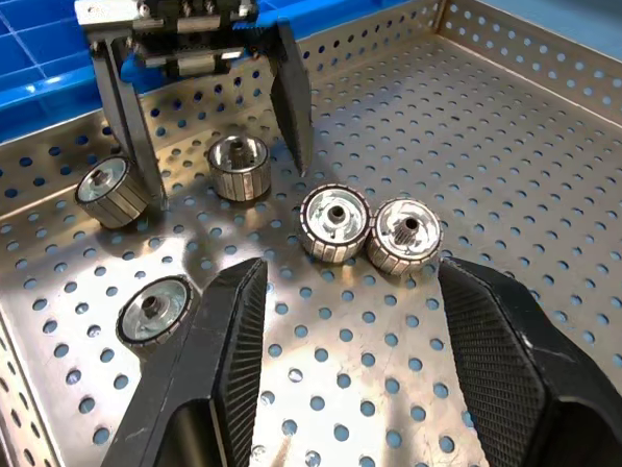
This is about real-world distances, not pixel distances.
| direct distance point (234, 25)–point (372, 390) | 17.7cm |
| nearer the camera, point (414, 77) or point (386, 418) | Point (386, 418) |
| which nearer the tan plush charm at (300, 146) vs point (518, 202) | Tan plush charm not visible |
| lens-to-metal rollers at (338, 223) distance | 21.1cm |
